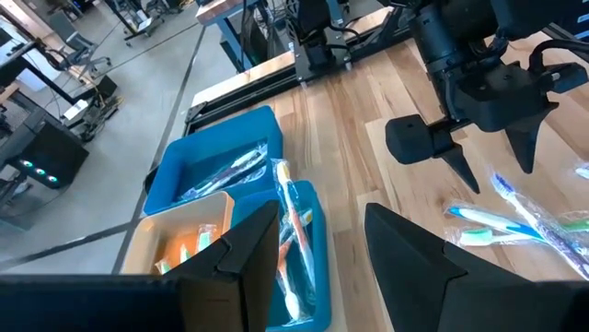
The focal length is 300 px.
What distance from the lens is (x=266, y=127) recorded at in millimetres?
601

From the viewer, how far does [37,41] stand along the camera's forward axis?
3.65m

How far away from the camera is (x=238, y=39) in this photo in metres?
1.69

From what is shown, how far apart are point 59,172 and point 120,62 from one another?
2944mm

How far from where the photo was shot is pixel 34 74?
12.490ft

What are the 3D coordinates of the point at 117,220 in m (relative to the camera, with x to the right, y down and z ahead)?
(-1.369, 0.400, 2.263)

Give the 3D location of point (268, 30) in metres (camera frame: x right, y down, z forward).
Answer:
(-0.237, -1.164, 2.517)

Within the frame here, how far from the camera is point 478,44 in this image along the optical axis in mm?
276

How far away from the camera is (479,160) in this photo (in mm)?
393

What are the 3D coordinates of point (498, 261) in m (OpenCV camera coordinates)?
(0.215, 0.099, 0.314)

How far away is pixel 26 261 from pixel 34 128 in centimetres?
133.6

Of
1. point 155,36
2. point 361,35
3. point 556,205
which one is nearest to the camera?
point 556,205

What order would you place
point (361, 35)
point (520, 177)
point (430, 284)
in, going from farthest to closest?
point (361, 35)
point (520, 177)
point (430, 284)

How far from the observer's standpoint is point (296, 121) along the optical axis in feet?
2.02

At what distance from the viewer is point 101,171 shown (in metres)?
2.93

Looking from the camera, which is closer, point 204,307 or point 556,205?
point 204,307

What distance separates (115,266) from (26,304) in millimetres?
2312

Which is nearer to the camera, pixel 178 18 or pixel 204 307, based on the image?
pixel 204 307

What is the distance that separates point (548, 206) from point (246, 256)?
0.39 metres

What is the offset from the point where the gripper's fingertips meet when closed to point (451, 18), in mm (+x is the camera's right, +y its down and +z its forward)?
(130, -153, 156)

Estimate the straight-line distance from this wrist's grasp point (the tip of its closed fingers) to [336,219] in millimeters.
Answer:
330

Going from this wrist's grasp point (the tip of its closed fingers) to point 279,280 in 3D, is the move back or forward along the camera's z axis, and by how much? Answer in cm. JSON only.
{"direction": "forward", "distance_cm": 24.3}

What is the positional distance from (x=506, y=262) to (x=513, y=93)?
0.18 m

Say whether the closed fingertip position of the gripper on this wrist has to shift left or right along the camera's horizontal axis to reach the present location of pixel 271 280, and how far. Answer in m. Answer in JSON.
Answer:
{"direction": "left", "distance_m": 0.018}

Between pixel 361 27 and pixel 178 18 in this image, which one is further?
pixel 178 18

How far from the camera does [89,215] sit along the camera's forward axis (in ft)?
8.18

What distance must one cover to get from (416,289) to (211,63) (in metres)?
3.74
